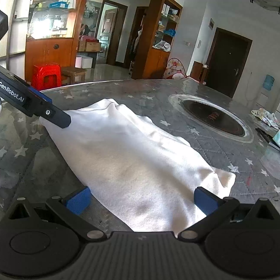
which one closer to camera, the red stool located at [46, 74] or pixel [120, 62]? the red stool located at [46, 74]
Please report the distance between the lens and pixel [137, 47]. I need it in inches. 129.2 in
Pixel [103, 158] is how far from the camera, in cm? 17.7 cm
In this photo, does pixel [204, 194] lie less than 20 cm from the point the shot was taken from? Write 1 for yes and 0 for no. 1
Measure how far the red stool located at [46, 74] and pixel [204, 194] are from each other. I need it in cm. 190.3 cm
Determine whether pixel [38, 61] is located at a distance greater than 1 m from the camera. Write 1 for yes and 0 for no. 1
